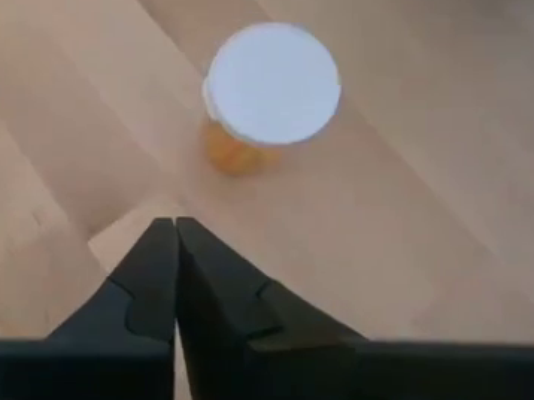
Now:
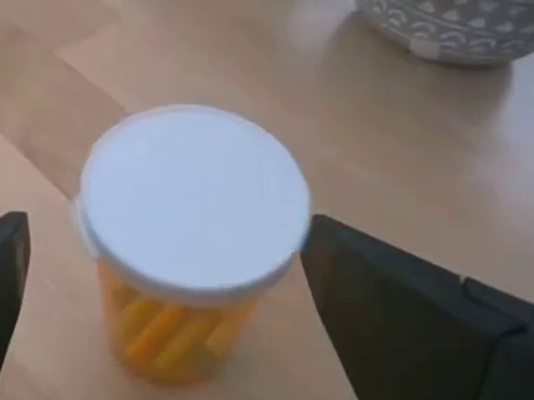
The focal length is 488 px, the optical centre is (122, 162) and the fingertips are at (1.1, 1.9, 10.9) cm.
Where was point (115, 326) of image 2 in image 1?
[213, 146]
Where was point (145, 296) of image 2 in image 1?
[236, 140]
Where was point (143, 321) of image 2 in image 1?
[228, 145]
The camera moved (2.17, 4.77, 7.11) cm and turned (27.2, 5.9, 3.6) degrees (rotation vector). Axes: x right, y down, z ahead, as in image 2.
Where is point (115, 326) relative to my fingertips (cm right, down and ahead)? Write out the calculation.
Match in image 1: (213, 146)
Lens distortion: small
Corrected for the turn = (213, 146) rotated by (-27.2, -5.9, -3.6) degrees = (174, 386)
Parallax in y = 386 - 326 = 60 px
Pixels from centre = 386 - 162 = 224 px
Depth = (focal length × move down - pixels from centre × move ahead) / parallax = (488 × 4.77 - 224 × 7.11) / 60 = (2327.76 - 1592.64) / 60 = 735.12 / 60 = 12.3 cm
Right of the camera = (x - centre x) × depth / focal length = (115 - 122) × 12.3 / 488 = -0.2 cm
Down from the camera = (y - centre y) × depth / focal length = (326 - 162) × 12.3 / 488 = 4.1 cm
From the fingertips = (right, down, depth) - fingertips = (-0.2, 4.1, 12.3) - (1.1, 1.9, 10.9) = (-1.3, 2.2, 1.4) cm
Is that point where the fingertips would close? no
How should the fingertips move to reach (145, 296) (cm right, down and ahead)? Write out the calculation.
Match in image 1: (236, 140)
Lens distortion: small
Corrected for the turn = (236, 140) rotated by (-27.2, -5.9, -3.6) degrees = (197, 377)
Parallax in y = 377 - 296 = 81 px
Pixels from centre = 377 - 162 = 215 px
Depth = (focal length × move down - pixels from centre × move ahead) / parallax = (488 × 4.77 - 215 × 7.11) / 81 = (2327.76 - 1528.65) / 81 = 799.11 / 81 = 9.9 cm
Right of the camera = (x - centre x) × depth / focal length = (145 - 122) × 9.9 / 488 = 0.5 cm
Down from the camera = (y - centre y) × depth / focal length = (296 - 162) × 9.9 / 488 = 2.7 cm
From the fingertips = (right, down, depth) - fingertips = (0.5, 2.7, 9.9) - (1.1, 1.9, 10.9) = (-0.6, 0.8, -1.0) cm
Is that point where the fingertips would close? yes
